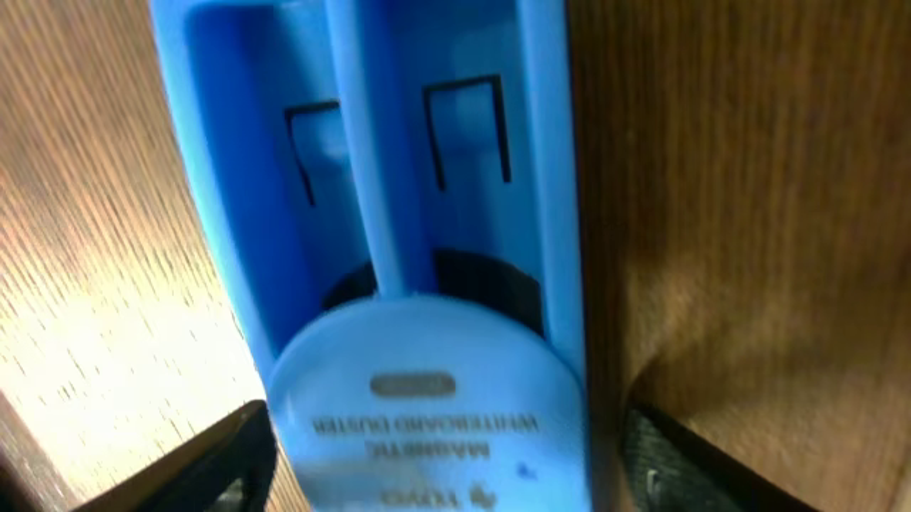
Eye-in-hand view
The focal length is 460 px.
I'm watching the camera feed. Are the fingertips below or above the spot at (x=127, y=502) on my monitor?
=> The fingertips appear above the spot at (x=127, y=502) in the image.
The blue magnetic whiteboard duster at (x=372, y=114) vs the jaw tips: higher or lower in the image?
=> The blue magnetic whiteboard duster at (x=372, y=114) is higher in the image.
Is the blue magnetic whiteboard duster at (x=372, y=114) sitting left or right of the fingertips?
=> From what I can see, left.
